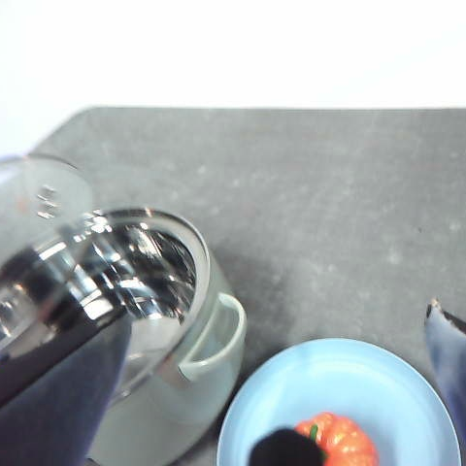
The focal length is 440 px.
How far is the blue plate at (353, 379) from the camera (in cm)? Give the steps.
Physical size ≈ 18.4 cm
Opposite edges: (233, 402), (441, 402)
Size in the image = 441 - 233 = 208 px
Depth = focal length * physical size / size in the image = 440 * 18.4 / 208 = 38.9 cm
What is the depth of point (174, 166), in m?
0.762
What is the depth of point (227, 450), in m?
0.385
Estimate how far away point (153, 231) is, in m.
0.451
